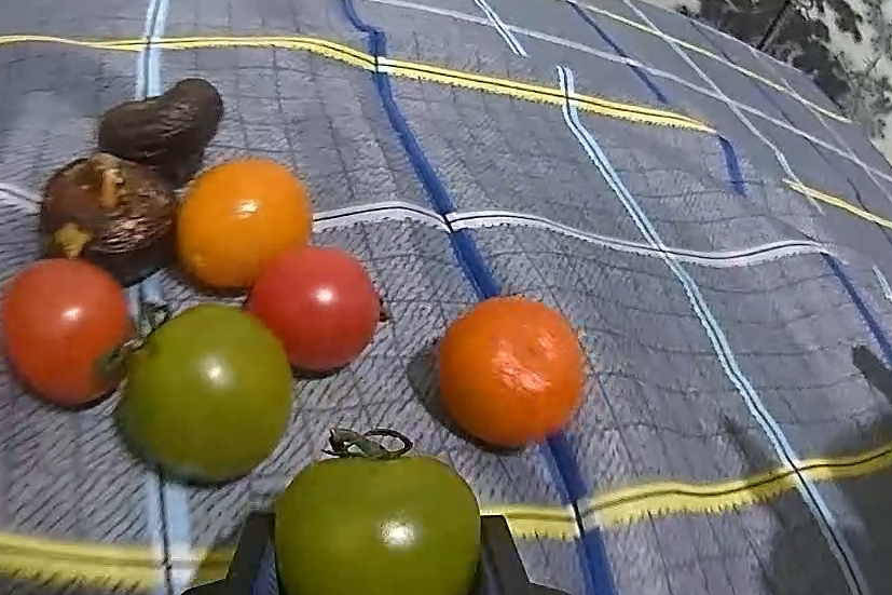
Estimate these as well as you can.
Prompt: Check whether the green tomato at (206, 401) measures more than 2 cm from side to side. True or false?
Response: True.

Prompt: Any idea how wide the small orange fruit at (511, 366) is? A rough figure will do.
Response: 4 cm.

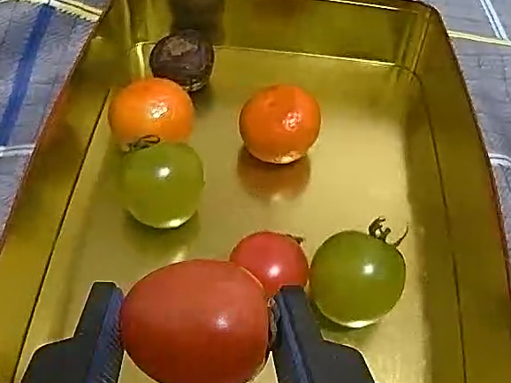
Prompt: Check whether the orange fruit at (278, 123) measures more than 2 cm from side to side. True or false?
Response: True.

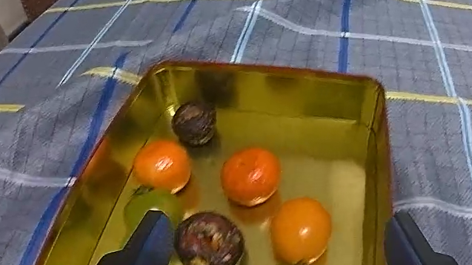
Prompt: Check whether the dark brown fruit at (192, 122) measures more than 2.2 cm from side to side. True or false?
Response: True.

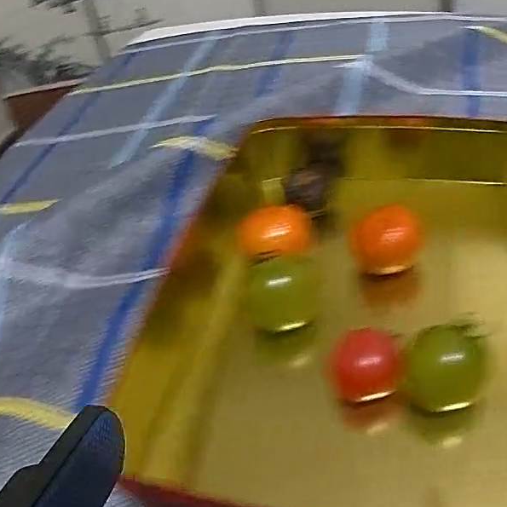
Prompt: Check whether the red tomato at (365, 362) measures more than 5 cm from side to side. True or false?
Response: False.

